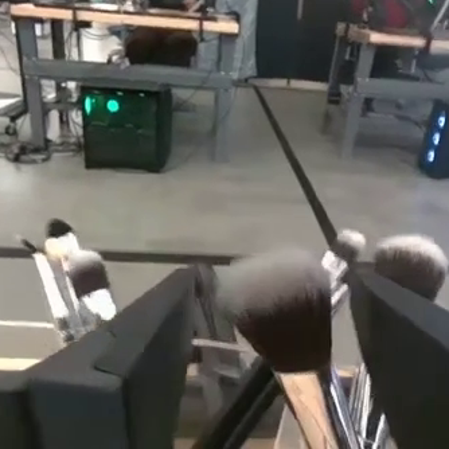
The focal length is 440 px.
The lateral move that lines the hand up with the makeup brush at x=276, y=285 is 0.1cm to the right.
